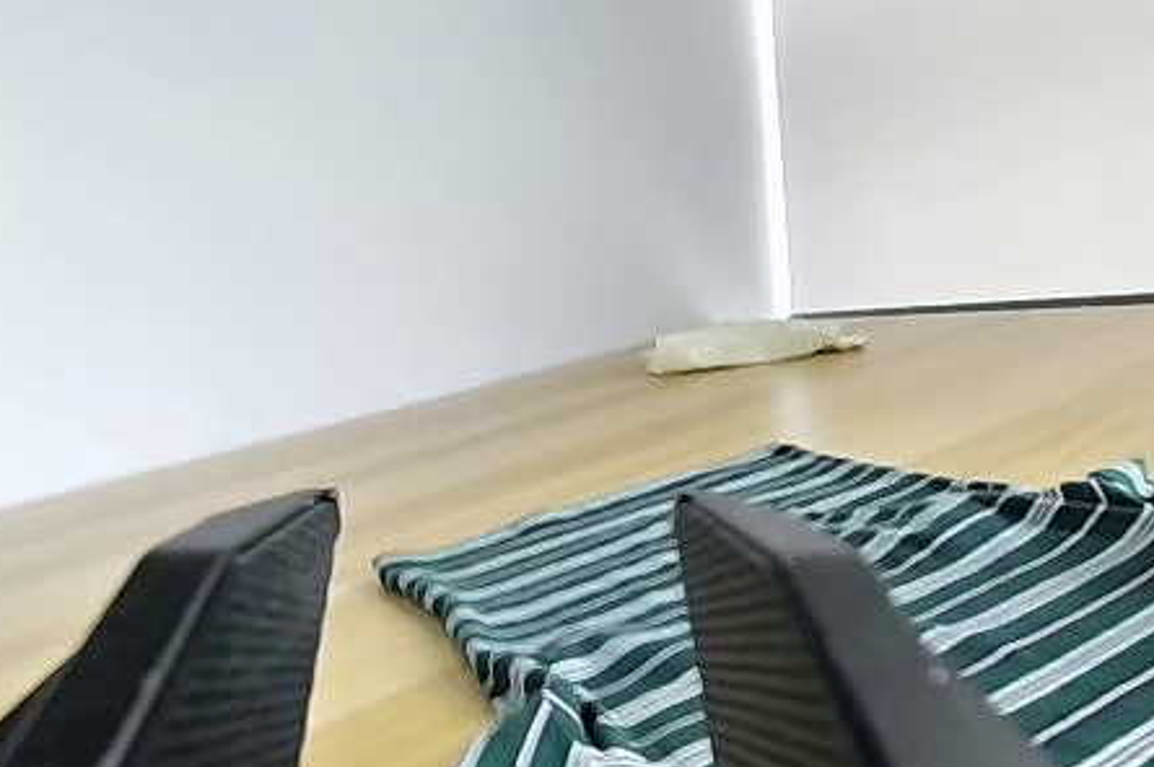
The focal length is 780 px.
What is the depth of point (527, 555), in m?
0.381
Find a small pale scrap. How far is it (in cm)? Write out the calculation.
Pixel: (750, 345)
Opposite edges: (646, 354), (855, 332)
Span in the image = sqrt((855 - 646)**2 + (354 - 332)**2) = 210 px
Actual span ~ 21.0 cm
Distance from the camera = focal length * actual span / span in the image = 780 * 21.0 / 210 = 78.0 cm
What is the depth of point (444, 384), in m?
0.813
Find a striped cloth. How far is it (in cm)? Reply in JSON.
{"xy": [1072, 649], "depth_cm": 24.6}
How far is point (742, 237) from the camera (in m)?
1.005
